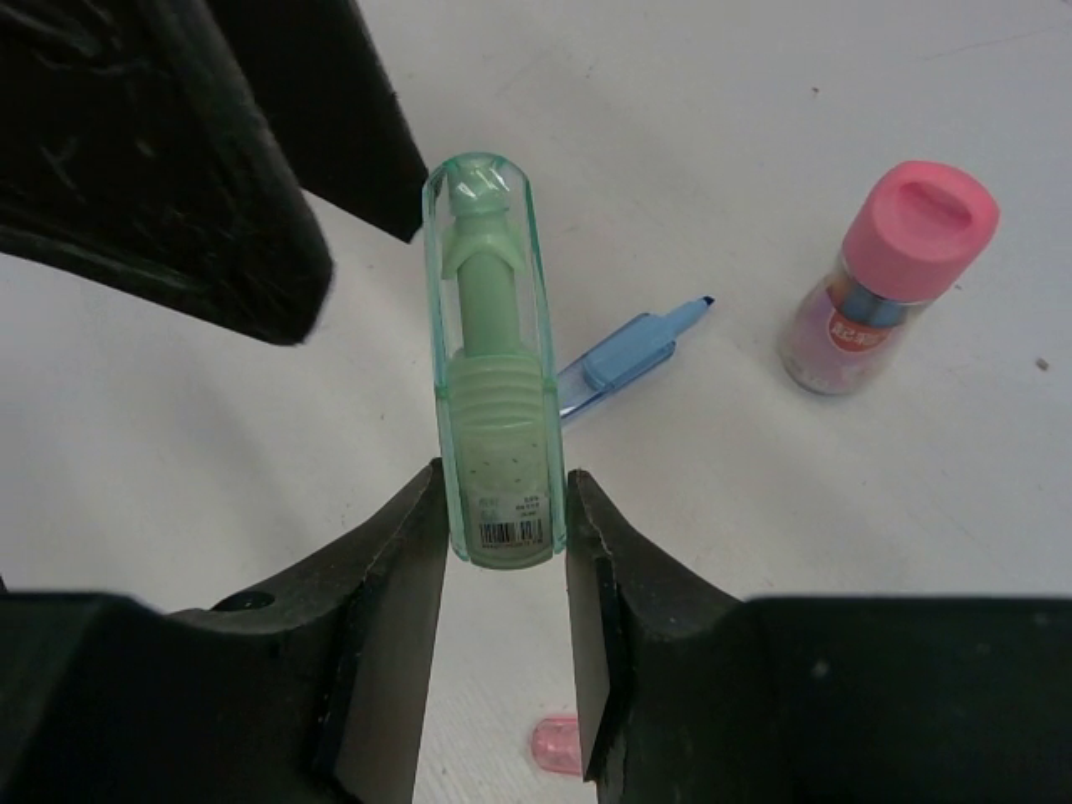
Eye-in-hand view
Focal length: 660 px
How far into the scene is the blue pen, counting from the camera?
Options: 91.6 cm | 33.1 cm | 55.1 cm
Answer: 33.1 cm
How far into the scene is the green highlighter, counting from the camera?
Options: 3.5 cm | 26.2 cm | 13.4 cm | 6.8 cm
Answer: 13.4 cm
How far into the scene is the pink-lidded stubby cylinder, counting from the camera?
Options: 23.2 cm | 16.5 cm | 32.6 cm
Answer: 23.2 cm
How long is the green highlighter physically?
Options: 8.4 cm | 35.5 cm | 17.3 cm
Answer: 8.4 cm
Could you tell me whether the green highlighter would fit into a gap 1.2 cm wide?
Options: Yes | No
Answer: No
